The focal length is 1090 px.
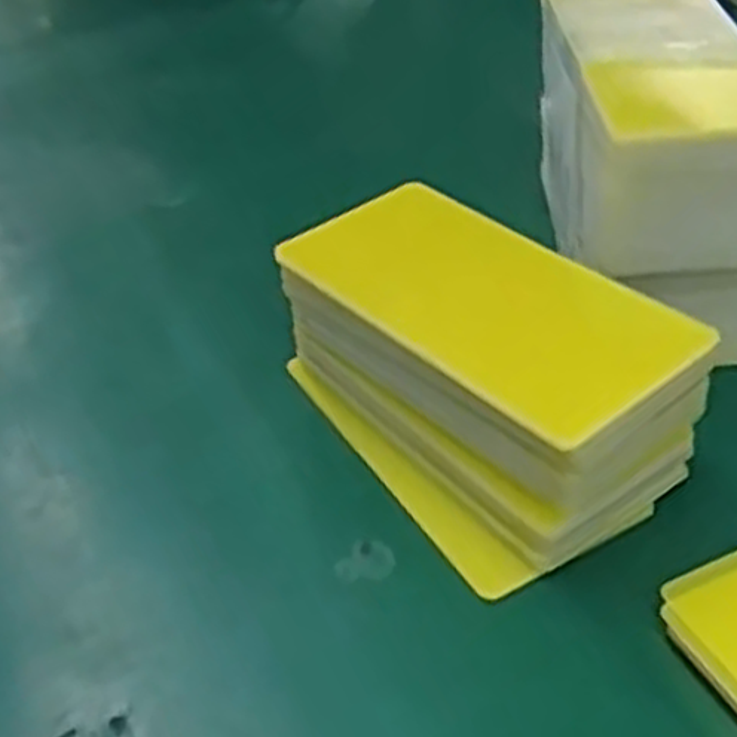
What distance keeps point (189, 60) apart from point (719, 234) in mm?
416

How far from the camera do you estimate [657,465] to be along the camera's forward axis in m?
0.353

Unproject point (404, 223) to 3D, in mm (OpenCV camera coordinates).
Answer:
(13, -52, 390)

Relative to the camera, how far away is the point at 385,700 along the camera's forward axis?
31.6cm

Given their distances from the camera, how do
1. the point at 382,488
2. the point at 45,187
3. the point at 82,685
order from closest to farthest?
the point at 82,685
the point at 382,488
the point at 45,187

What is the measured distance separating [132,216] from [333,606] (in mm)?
252

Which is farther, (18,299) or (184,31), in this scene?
(184,31)

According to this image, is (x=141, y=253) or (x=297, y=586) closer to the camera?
(x=297, y=586)

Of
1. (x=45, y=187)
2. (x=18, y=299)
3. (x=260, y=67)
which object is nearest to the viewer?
(x=18, y=299)

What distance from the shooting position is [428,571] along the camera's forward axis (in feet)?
1.167

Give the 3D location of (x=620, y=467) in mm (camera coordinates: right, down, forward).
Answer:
(77, 30, 333)

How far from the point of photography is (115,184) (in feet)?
1.787

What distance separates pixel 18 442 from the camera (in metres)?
0.415

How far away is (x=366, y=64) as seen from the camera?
660 millimetres

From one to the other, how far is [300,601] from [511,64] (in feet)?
1.533

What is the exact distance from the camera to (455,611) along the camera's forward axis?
34.4 cm

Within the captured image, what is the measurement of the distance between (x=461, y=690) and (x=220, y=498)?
0.111 meters

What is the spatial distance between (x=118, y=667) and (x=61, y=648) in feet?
0.068

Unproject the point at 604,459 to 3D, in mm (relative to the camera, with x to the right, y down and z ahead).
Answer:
(69, 26, 319)

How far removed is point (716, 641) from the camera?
1.040ft

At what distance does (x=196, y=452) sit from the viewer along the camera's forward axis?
400 millimetres

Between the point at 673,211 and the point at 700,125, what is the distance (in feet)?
0.114
